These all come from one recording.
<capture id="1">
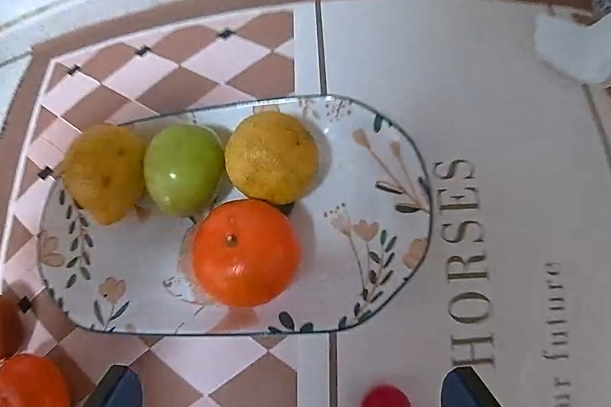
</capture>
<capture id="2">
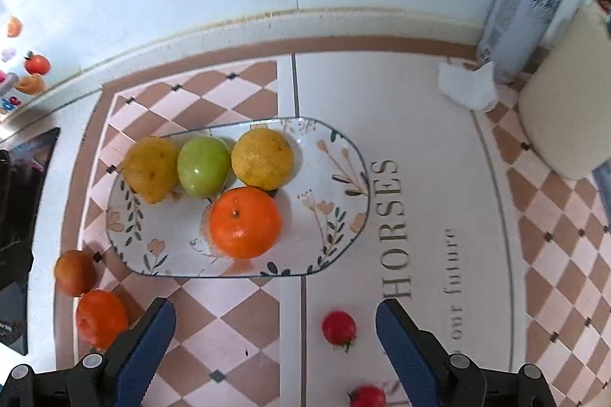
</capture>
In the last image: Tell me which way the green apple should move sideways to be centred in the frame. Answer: right
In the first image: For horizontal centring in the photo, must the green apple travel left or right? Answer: right
